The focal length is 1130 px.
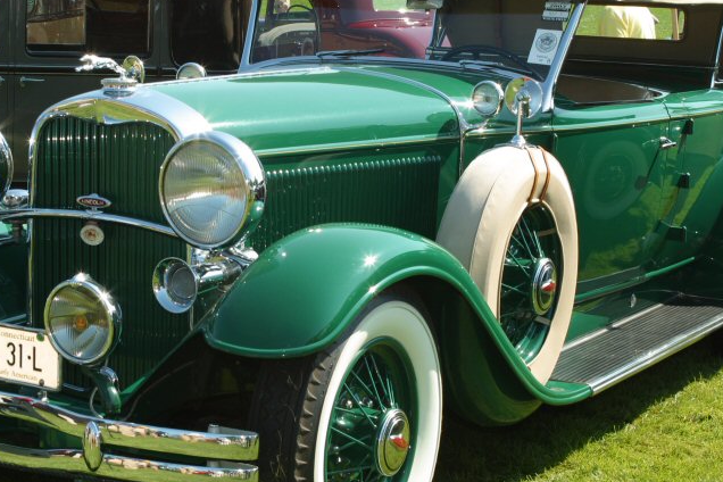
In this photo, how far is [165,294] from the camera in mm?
3079

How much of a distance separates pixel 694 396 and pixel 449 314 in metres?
2.05

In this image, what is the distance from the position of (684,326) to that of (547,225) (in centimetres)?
114

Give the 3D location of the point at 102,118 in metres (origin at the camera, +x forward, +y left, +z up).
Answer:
(3.24, 0.75, 0.35)

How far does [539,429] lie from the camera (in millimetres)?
4596

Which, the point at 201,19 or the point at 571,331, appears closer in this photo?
the point at 571,331

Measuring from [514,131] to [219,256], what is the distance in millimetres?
1545

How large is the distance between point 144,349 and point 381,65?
5.60 ft

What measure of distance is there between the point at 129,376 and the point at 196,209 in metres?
0.62

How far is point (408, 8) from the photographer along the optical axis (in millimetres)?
4563

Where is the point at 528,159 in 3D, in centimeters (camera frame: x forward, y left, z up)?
(389, -57, 28)

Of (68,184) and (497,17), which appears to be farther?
(497,17)

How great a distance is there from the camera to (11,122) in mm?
7313

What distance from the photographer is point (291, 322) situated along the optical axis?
112 inches

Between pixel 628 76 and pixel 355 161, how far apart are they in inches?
102

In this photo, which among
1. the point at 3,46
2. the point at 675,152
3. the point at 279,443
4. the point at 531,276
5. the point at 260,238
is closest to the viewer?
the point at 279,443

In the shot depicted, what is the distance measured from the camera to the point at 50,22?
7.32 metres

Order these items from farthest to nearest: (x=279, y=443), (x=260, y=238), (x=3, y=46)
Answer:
(x=3, y=46) → (x=260, y=238) → (x=279, y=443)

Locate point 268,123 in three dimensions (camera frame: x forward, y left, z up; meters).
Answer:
(3.45, 0.28, 0.36)

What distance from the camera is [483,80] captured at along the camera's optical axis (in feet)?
13.9

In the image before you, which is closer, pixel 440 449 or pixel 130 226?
pixel 130 226

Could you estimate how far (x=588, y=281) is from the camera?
485 centimetres

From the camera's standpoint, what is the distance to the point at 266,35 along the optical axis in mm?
4855
